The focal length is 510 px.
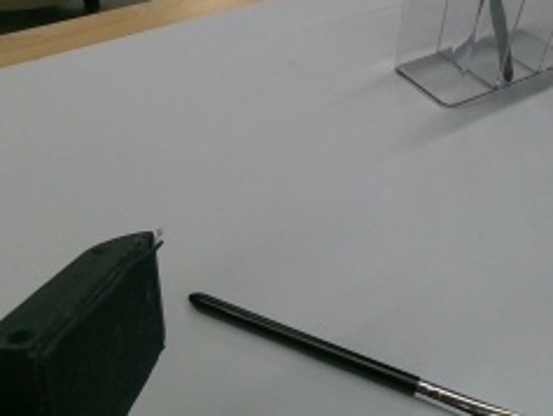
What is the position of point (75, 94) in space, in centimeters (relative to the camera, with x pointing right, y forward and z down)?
(-12.9, 34.4, -7.3)

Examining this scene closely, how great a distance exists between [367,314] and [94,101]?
8.96 inches

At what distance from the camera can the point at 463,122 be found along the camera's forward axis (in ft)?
1.016

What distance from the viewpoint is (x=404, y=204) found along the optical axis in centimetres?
26.2

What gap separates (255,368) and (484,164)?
0.174 meters

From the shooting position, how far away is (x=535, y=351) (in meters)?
0.199

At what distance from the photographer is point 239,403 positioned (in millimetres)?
191

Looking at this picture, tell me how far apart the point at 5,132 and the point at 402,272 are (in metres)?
0.247

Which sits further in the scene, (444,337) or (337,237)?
(337,237)

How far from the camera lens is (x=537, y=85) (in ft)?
1.102

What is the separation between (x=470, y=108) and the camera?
0.320 meters

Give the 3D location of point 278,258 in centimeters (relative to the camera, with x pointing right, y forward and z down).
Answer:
(0.2, 24.1, 2.4)

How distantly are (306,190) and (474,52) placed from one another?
0.133 meters

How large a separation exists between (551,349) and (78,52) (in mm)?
358

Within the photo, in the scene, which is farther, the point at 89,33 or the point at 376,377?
the point at 89,33

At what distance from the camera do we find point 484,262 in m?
0.232

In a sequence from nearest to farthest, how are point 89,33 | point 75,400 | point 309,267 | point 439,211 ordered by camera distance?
point 75,400 < point 309,267 < point 439,211 < point 89,33

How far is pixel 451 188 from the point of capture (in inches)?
10.59

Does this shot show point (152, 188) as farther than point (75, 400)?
Yes

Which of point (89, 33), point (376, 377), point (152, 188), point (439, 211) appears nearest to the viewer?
point (376, 377)

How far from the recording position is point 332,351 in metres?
0.200

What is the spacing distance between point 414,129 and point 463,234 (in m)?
0.087

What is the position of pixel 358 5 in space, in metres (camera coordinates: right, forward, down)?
(0.069, 0.426, -0.169)
